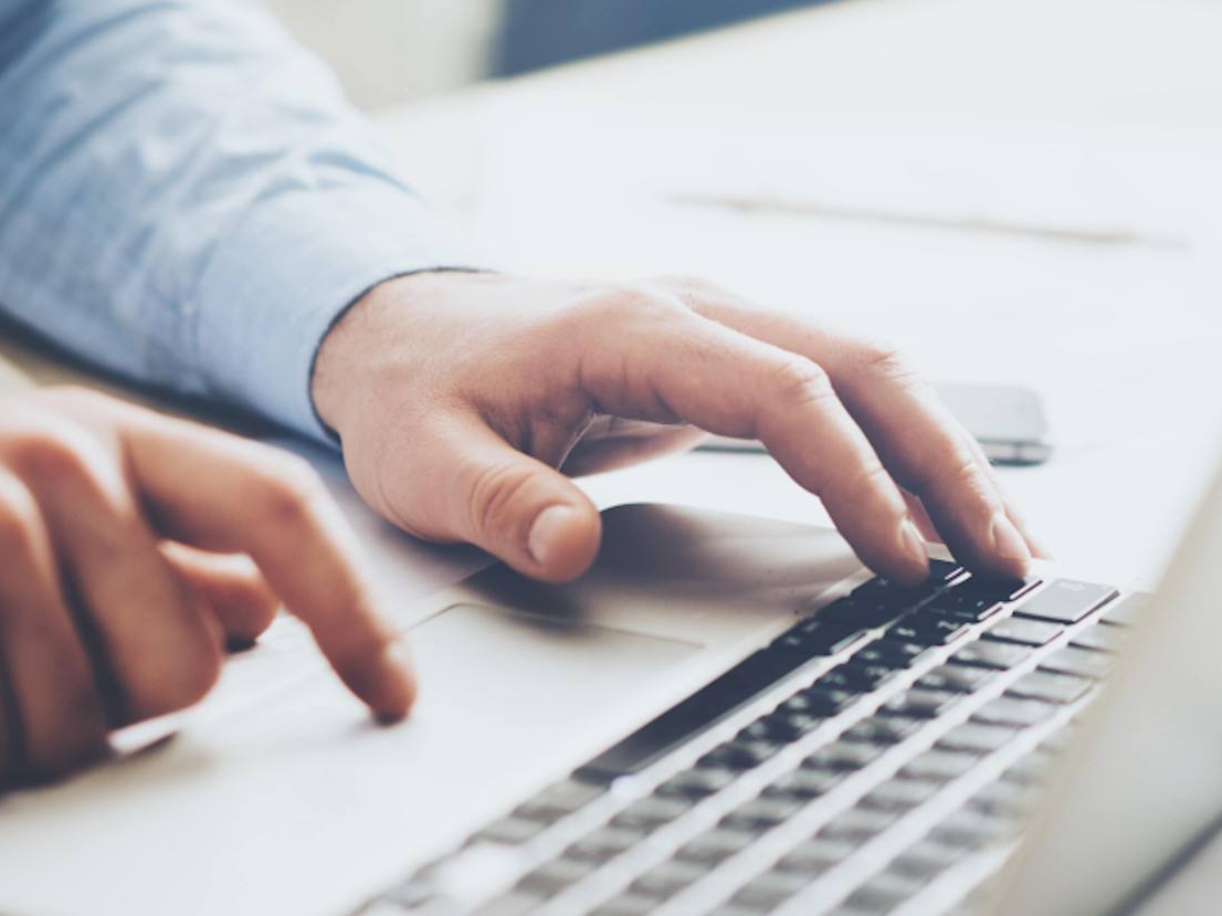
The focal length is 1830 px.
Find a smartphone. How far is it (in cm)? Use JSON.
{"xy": [979, 417], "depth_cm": 52.6}
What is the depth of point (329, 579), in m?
0.343
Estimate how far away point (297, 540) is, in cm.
34.6
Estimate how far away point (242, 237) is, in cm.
56.1
